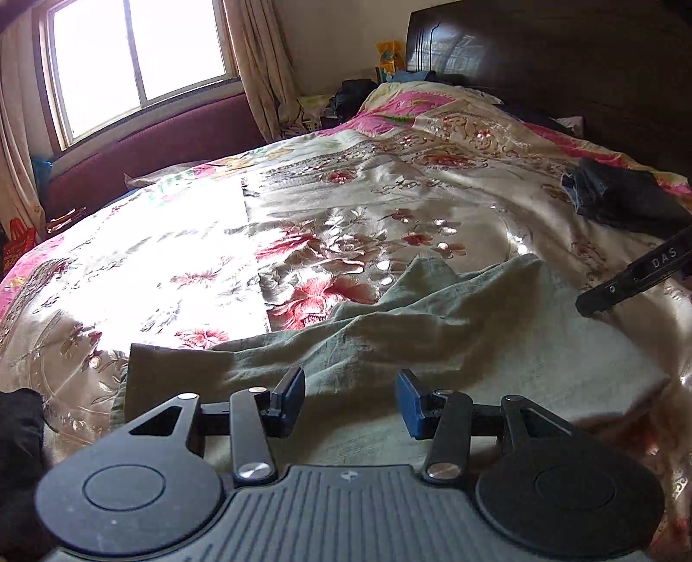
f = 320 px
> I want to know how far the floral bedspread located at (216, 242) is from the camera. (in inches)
18.5 inches
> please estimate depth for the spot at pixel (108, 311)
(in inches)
13.6 inches
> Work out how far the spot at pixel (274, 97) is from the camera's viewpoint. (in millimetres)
1857 millimetres
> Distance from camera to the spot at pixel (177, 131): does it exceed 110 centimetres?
Yes
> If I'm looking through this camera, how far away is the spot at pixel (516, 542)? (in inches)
1.5 inches
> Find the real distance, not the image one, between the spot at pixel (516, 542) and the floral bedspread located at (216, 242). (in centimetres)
50.9 centimetres
